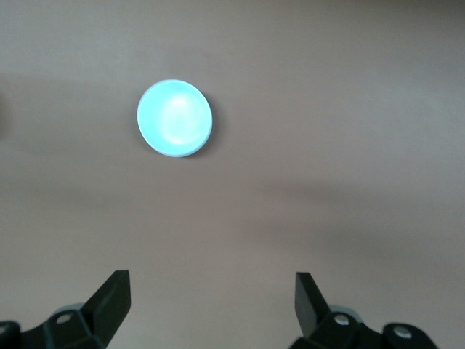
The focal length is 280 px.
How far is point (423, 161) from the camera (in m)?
0.491
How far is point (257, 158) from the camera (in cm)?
49.9
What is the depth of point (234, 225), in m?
0.523
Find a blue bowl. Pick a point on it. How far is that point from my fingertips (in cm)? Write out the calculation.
Where the fingertips would meet: at (215, 278), depth ≈ 16.4 cm
Blue bowl: at (174, 118), depth ≈ 49.1 cm
Forward = object depth - fingertip depth = 49.1 - 16.4 = 32.7 cm
Right of the fingertips ≈ -9.3 cm
Down from the fingertips ≈ -16.0 cm
Straight-line distance = √(forward² + right² + down²) = √(32.7² + (-9.3)² + (-16.0)²) = 37.6 cm
